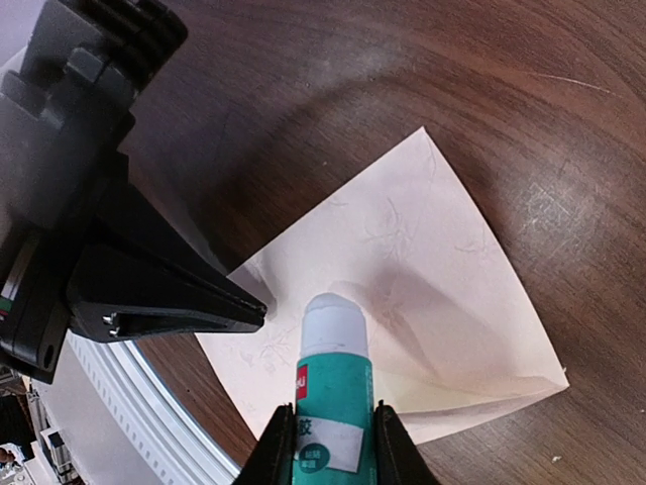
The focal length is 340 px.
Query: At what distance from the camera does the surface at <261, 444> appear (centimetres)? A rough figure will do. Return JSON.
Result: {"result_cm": 7}
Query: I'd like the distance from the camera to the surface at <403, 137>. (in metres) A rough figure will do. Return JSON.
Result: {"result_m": 0.12}
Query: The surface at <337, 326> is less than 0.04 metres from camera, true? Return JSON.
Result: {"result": false}
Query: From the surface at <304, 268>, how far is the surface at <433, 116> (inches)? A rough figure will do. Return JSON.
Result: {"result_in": 3}
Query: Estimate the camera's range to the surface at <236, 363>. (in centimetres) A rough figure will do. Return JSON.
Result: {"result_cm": 17}
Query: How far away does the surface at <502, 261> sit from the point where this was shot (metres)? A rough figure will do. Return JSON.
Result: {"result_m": 0.11}
